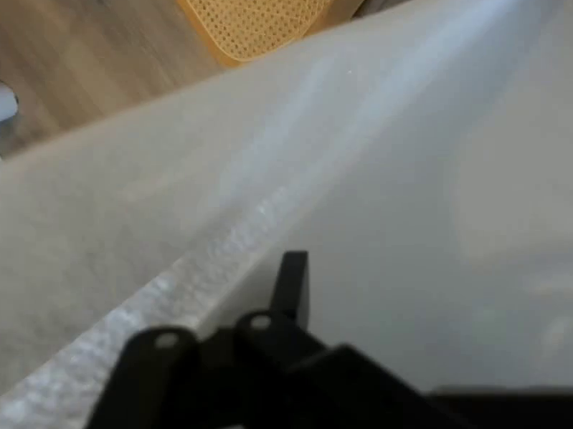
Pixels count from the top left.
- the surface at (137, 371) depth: 10 cm
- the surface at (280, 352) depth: 11 cm
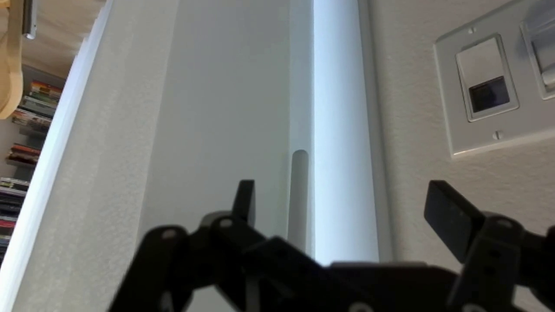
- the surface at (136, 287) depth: 8 cm
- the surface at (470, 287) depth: 8 cm
